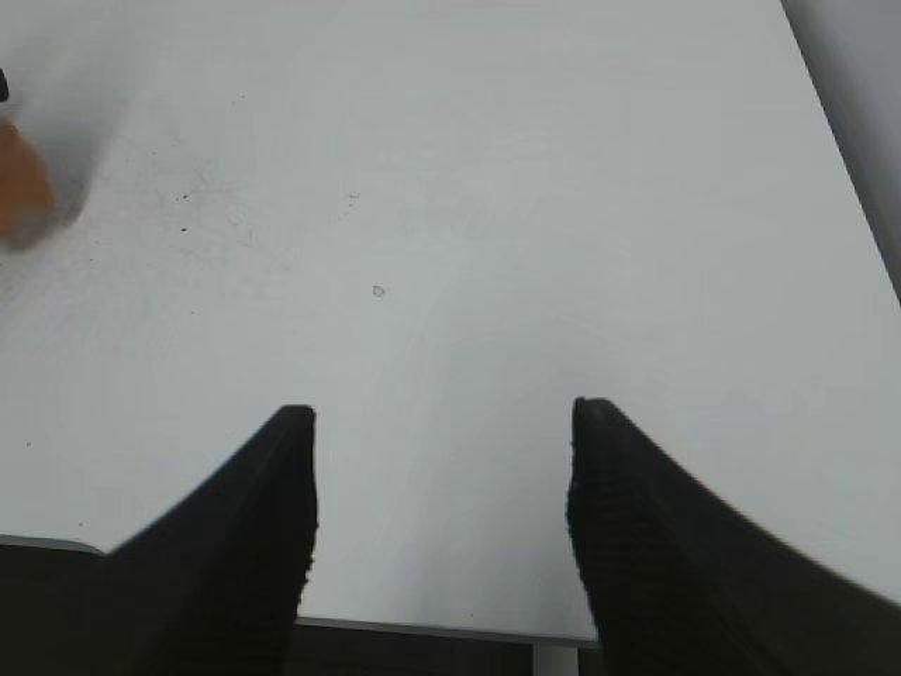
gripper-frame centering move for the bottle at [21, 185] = 244 millimetres left, then 28 millimetres down.
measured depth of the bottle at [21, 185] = 409 millimetres.
